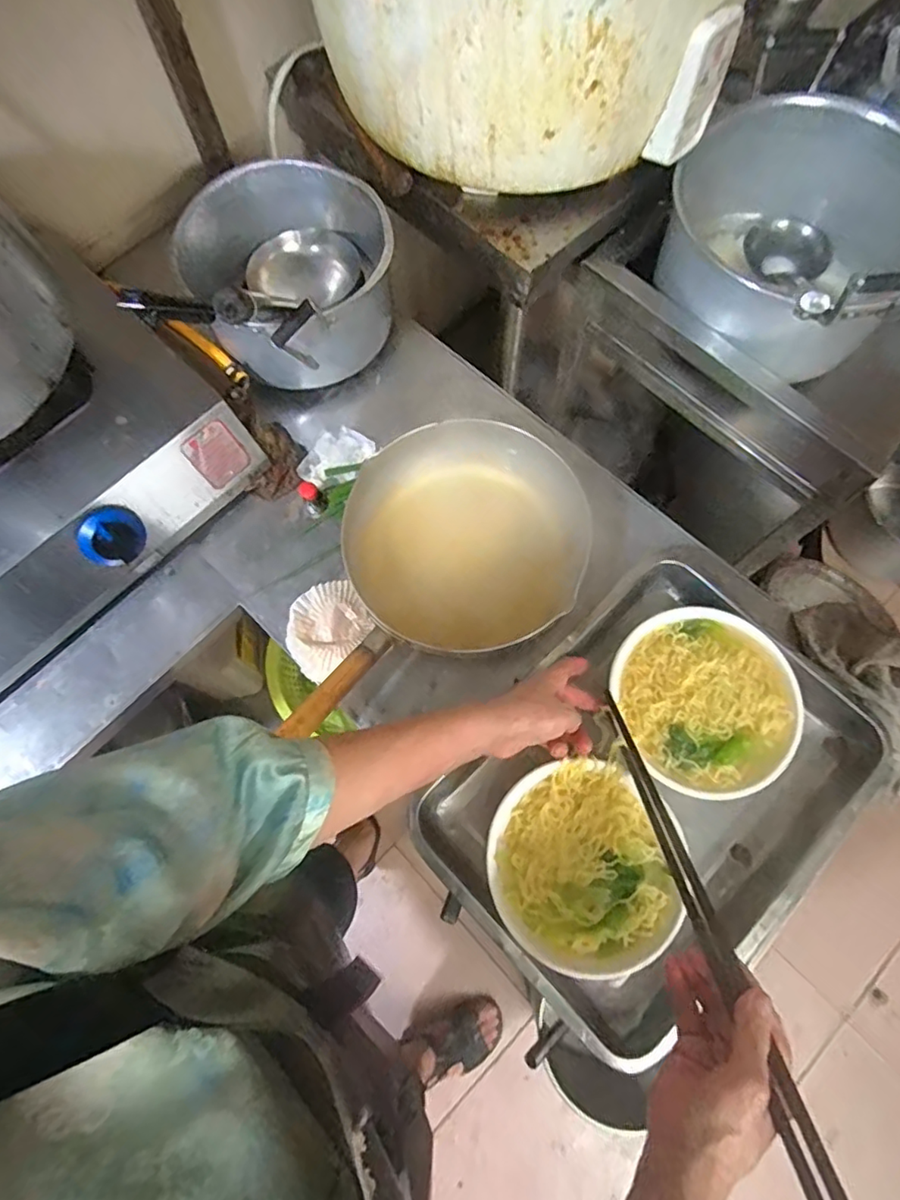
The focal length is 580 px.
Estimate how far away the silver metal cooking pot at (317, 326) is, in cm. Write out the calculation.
Edges: (281, 158), (281, 390)
Real span ≈ 26.7 cm
Span in pixels = 390 − 158 = 232 px
Distance = focal length × real span / span in pixels = 580 × 26.7 / 232 = 66.8 cm
